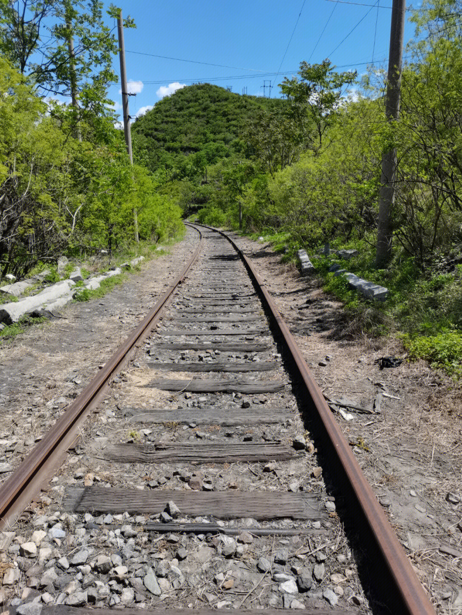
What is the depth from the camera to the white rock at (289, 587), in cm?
194.2
